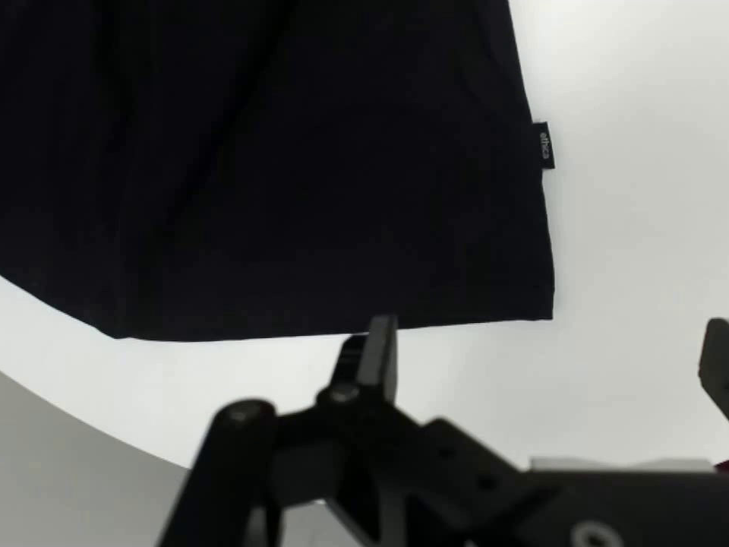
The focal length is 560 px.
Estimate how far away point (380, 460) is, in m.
0.10
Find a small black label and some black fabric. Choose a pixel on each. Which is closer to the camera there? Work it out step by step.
Small black label: at (541, 126), depth ≈ 29.1 cm
Black fabric: at (247, 165), depth ≈ 33.2 cm
Depths: 29.1 < 33.2
Closer to the camera: small black label
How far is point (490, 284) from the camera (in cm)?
33.0
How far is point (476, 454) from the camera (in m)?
0.09
